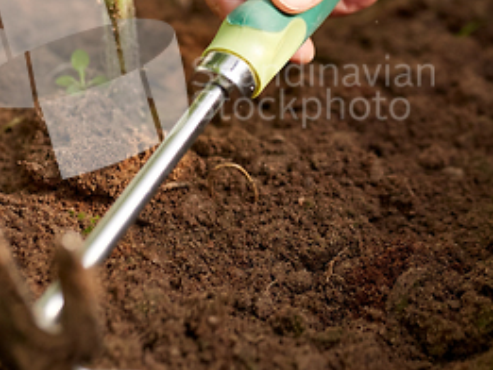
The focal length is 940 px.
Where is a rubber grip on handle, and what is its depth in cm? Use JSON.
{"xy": [276, 27], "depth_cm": 47.9}
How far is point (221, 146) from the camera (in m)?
0.538
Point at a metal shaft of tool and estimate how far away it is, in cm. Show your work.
Pixel: (138, 193)
Edge pixels: (38, 321), (221, 85)
Size in the image = √((221 - 38)² + (321 - 85)²) = 299 px
Physical size ≈ 13.5 cm
Depth = focal length · physical size / size in the image = 940 · 13.5 / 299 = 42.4 cm
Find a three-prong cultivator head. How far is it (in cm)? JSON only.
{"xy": [10, 293], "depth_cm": 36.3}
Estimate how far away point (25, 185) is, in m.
0.510
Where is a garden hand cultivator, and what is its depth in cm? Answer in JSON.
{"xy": [76, 261], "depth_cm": 35.4}
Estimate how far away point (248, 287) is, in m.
0.466
